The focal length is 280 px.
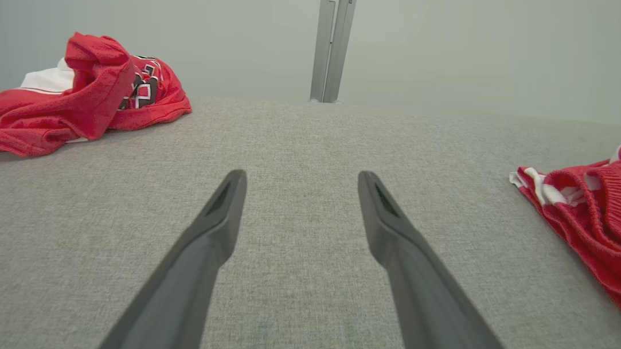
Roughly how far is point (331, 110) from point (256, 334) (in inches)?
11.56

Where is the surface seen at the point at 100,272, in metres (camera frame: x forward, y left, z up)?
(0.165, 0.131, -0.062)

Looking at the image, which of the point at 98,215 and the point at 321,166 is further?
the point at 321,166

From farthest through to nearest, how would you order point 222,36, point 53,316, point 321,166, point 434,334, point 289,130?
point 222,36 > point 289,130 > point 321,166 > point 53,316 > point 434,334

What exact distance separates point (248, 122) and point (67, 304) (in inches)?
9.14

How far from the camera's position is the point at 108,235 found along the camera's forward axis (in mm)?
185

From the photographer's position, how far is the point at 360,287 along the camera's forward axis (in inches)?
7.14

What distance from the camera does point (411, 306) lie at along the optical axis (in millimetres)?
66

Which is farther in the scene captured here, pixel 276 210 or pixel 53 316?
pixel 276 210

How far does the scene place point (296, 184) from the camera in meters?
0.245

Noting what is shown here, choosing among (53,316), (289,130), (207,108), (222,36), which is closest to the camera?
(53,316)

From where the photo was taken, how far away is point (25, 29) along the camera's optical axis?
1.808ft

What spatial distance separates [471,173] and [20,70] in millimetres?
958

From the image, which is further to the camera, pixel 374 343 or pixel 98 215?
pixel 98 215

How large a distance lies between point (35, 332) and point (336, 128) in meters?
0.304

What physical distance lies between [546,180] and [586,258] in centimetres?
7.3

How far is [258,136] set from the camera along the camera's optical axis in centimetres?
30.2

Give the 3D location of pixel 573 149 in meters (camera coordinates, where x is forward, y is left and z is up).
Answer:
(0.371, -0.342, 0.032)

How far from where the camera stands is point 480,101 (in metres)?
0.776

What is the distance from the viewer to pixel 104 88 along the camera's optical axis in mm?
238

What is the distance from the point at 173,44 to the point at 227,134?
460 mm

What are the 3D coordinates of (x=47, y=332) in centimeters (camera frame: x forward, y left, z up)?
(13.7, 14.1, -8.6)

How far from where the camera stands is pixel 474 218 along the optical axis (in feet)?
0.785
